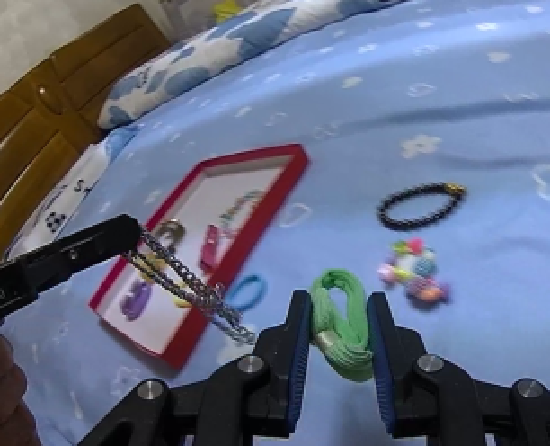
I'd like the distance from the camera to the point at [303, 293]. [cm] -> 12.2
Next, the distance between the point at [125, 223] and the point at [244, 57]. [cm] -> 105.7
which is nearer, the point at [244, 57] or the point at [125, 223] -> point at [125, 223]
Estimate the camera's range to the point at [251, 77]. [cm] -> 86.8
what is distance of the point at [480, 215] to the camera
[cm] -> 22.0
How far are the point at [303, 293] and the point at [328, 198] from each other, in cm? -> 22.8
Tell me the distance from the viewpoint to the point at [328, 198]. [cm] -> 33.9
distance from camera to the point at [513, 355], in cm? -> 13.7
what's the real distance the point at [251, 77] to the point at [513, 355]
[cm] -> 89.6
